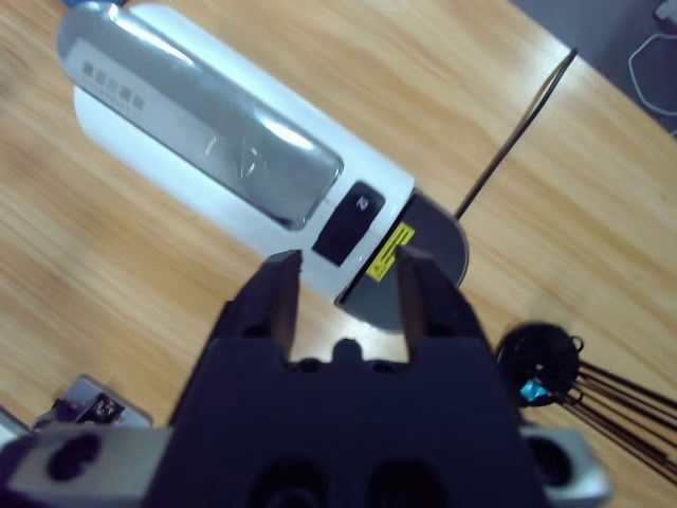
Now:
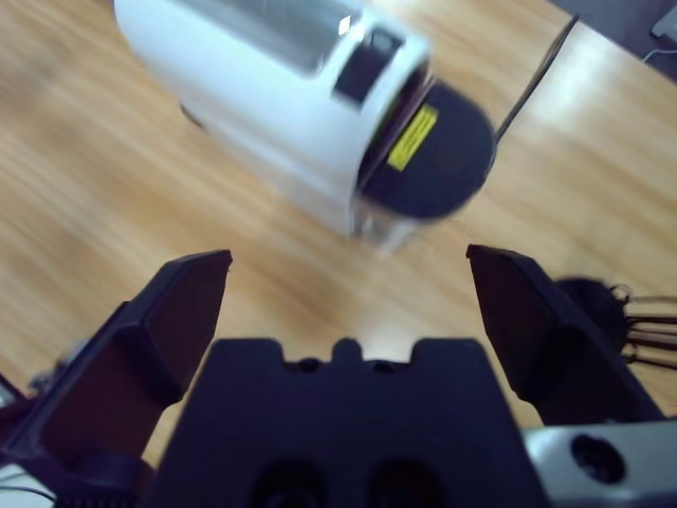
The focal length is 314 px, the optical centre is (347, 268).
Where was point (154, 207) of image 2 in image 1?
[136, 248]
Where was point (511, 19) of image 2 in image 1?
[505, 51]
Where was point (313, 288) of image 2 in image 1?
[296, 329]
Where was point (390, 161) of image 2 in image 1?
[368, 273]
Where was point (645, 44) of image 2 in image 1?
[646, 25]
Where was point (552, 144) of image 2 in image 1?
[531, 191]
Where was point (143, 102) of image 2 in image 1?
hidden
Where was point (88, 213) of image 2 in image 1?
[67, 252]
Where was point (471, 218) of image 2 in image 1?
hidden
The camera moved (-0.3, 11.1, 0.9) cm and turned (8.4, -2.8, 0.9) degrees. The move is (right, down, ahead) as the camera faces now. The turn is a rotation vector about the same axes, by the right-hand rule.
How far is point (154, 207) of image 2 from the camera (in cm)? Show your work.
Same point in image 1: (136, 248)
Lens distortion: small
With the camera's turn undone = (136, 248) rotated by (-8.4, 2.8, -0.9) degrees = (157, 297)
Parallax in y = 297 - 207 = 90 px
Pixels from centre = 297 - 268 = 29 px
Depth = (focal length · move down - pixels from centre · move ahead) / parallax = (314 · 11.1 - 29 · 0.9) / 90 = (3485.4 - 26.1) / 90 = 3459.3 / 90 = 38.4 cm
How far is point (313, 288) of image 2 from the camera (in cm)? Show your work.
Same point in image 1: (296, 329)
Lens distortion: small
With the camera's turn undone = (296, 329) rotated by (-8.4, 2.8, -0.9) degrees = (311, 379)
Parallax in y = 379 - 288 = 91 px
Pixels from centre = 379 - 268 = 111 px
Depth = (focal length · move down - pixels from centre · move ahead) / parallax = (314 · 11.1 - 111 · 0.9) / 91 = (3485.4 - 99.9) / 91 = 3385.5 / 91 = 37.2 cm
